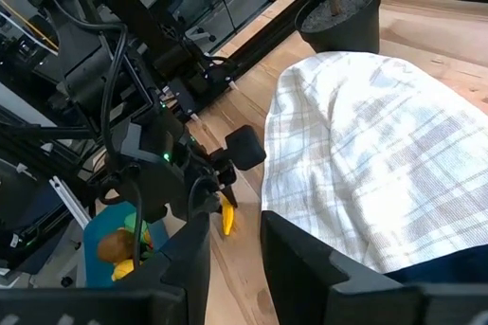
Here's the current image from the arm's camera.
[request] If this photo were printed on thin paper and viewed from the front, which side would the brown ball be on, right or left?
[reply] left
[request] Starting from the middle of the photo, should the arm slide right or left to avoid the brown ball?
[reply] right
